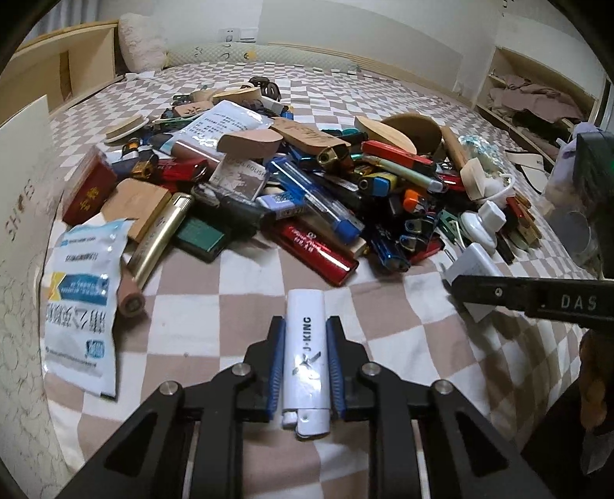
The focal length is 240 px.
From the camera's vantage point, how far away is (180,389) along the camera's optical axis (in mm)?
63

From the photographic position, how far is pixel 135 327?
0.102m

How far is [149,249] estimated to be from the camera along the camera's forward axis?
129 mm

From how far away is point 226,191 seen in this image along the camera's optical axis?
158mm

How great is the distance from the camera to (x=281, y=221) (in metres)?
0.170

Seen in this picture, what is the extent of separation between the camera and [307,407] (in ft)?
0.278

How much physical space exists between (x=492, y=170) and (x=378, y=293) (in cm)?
29.6

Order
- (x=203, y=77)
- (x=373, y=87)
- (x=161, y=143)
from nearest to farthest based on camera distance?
1. (x=161, y=143)
2. (x=203, y=77)
3. (x=373, y=87)

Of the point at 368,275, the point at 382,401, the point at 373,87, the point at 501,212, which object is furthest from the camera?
the point at 373,87

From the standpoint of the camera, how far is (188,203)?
0.499 feet

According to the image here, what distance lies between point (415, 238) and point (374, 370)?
0.112 m

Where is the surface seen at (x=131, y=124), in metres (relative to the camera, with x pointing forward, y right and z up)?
(0.246, -0.257, 0.190)

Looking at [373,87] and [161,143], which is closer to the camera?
[161,143]

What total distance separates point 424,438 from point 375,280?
4.23 inches

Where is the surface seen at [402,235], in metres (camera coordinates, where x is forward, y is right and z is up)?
(0.167, 0.070, 0.011)

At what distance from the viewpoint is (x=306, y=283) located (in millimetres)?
146

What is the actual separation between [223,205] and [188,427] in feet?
0.419

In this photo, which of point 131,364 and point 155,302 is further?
point 155,302

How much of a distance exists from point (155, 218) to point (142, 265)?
3.6 cm

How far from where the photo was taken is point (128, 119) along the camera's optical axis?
262 millimetres

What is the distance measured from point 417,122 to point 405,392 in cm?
28.3

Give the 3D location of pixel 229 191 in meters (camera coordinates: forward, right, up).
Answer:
(0.167, -0.057, 0.044)

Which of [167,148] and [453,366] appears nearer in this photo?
[453,366]
